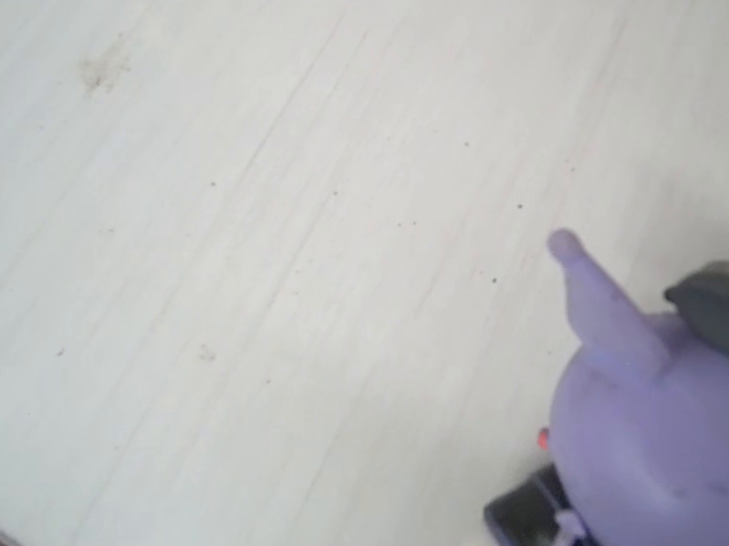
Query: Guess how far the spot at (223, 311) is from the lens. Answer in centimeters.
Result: 13.1 cm
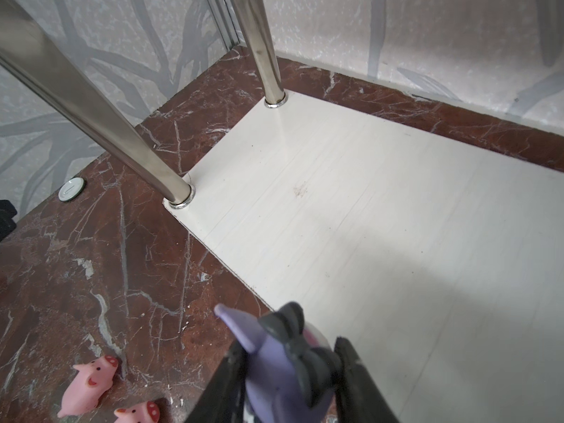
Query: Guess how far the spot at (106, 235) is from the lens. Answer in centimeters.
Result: 35.7 cm
